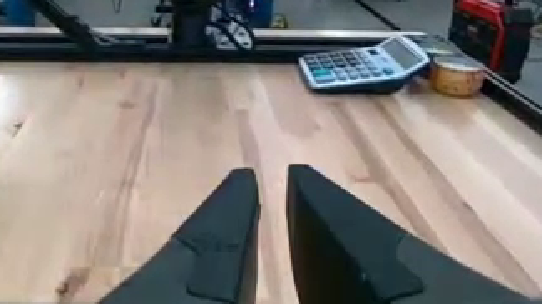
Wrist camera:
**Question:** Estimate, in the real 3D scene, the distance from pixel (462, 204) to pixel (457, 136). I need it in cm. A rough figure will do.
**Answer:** 13 centimetres

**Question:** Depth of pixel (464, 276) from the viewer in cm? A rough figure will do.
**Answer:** 7 centimetres

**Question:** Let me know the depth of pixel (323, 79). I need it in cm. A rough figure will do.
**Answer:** 66 centimetres

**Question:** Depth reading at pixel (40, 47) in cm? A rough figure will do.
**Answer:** 71 centimetres

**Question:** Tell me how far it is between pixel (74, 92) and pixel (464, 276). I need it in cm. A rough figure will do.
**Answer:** 60 centimetres

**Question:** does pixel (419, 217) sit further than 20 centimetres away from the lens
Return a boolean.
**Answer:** true

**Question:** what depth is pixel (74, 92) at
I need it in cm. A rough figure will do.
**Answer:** 61 centimetres

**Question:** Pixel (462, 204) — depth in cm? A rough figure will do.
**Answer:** 46 centimetres

